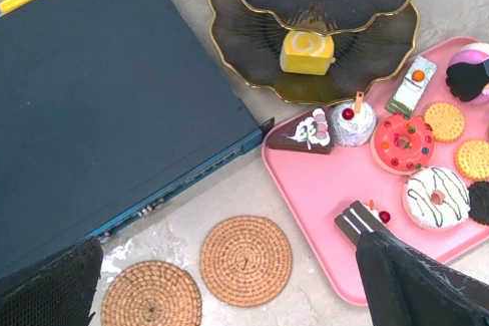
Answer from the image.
If crop_x is updated from the donut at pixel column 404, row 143's center x to the yellow cake at pixel column 307, row 53's center x, does the crop move toward the left or right?
=> Left
If this photo were rotated 180 degrees, would the small round cake at pixel column 354, row 123 end up right of centre?
=> No
Switching this landscape shot to portrait by rotating it 90 degrees to the right, is the yellow cake at pixel column 307, row 53 below or above the donut?
=> Above
If each half of the frame held a separate inventory, which half's inventory, right or left, would be missing the small round cake at pixel column 354, row 123?
=> Left
